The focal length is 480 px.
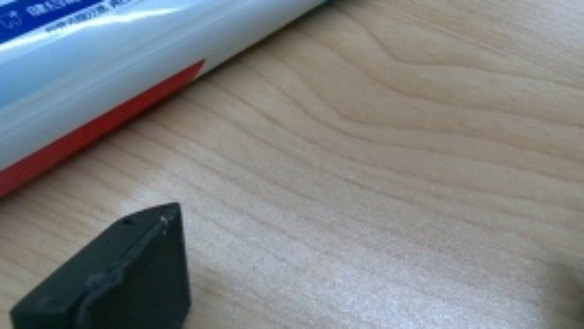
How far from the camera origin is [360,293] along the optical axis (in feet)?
0.328

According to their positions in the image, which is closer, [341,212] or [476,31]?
[341,212]

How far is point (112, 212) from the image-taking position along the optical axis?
11.8 centimetres

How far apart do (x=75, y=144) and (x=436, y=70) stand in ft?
0.308

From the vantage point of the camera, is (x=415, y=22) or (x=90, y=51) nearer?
(x=90, y=51)

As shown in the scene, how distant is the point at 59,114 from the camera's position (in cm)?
11.0

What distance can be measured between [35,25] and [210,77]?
0.042 metres

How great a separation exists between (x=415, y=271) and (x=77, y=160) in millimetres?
88

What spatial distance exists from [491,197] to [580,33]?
6.4cm

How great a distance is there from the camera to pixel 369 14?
0.474 ft

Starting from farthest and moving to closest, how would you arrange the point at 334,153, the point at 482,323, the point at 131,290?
the point at 334,153
the point at 482,323
the point at 131,290

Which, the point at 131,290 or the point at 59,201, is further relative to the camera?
the point at 59,201

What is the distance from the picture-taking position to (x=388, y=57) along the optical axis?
0.134 metres

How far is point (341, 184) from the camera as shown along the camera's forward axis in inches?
4.51

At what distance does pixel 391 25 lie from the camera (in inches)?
5.56

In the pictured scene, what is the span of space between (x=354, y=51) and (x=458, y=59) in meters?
0.030

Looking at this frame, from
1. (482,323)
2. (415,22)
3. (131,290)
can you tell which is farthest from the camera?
(415,22)

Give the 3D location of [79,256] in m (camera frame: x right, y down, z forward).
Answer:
(-0.030, 0.013, 0.071)

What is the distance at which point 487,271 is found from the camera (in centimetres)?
9.9

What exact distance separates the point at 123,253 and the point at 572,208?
96 mm

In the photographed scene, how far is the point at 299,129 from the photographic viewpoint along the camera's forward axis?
0.124 meters

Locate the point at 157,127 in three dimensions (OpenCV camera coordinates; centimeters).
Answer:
(-3.4, -0.9, 12.9)

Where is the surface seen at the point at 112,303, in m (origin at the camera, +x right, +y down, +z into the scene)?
(-0.024, 0.019, 0.065)
